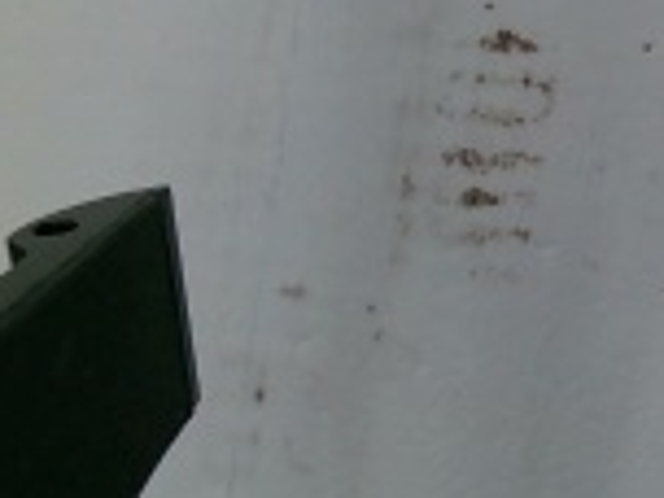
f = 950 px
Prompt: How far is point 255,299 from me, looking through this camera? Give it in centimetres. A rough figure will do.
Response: Its depth is about 29 cm.

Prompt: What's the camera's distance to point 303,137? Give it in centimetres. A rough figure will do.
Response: Looks like 28 cm.

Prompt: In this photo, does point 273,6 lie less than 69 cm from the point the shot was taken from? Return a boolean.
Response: True

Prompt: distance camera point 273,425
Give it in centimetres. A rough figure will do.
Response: About 29 cm.

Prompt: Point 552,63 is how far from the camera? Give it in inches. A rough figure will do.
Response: Approximately 10 in.

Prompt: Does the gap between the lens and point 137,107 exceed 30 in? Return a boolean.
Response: False

